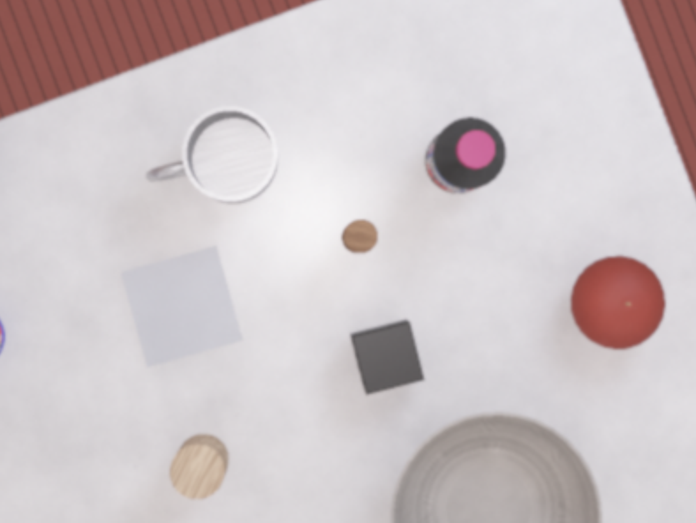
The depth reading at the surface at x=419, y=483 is 139cm.
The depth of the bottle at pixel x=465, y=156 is 126cm.
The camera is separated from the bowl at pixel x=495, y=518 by 141cm.
